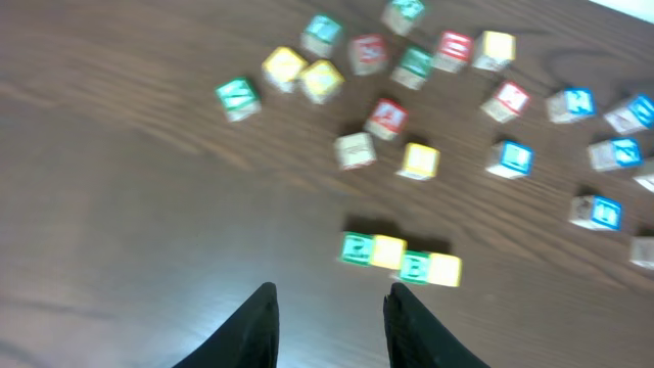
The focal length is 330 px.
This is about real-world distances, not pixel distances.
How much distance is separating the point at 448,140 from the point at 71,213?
0.413 metres

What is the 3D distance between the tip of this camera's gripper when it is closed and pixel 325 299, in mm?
268

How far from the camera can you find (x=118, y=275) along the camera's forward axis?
332mm

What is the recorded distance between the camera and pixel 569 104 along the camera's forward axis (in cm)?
37.4

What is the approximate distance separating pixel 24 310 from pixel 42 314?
0.017 meters

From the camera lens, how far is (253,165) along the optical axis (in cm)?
36.0

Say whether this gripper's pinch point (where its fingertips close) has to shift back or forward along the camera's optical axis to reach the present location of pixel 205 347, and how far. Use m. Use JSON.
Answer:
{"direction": "back", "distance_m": 0.035}

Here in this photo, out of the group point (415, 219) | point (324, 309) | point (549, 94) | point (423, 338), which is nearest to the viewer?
point (423, 338)

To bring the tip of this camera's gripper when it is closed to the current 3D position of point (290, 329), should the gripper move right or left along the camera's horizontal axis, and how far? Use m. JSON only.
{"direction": "left", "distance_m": 0.039}

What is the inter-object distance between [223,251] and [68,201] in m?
0.165

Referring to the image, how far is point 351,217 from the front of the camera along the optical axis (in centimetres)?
36.3

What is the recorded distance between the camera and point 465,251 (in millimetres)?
370

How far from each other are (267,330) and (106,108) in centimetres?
37.1

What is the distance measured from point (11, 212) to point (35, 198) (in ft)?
0.079

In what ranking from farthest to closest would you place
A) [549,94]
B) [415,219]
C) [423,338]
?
[549,94], [415,219], [423,338]

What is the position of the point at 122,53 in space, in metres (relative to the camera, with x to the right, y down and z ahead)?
(-0.229, -0.144, 0.362)

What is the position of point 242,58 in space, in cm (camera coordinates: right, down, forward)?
(-9.9, -14.2, 37.5)

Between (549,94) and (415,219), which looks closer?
(415,219)

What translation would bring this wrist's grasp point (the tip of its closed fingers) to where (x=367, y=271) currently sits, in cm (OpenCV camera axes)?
(4.1, 6.0, 26.2)

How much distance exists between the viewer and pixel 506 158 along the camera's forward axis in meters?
0.357

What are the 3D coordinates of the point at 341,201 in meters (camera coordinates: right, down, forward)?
(0.013, 0.019, 0.364)

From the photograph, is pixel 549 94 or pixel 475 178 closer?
pixel 475 178

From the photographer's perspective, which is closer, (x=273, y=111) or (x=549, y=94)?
(x=273, y=111)

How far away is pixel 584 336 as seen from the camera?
1.216 ft

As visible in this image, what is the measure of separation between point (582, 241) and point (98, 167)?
0.547 meters

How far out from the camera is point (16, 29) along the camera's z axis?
355 millimetres

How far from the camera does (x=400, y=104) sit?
38.6 cm
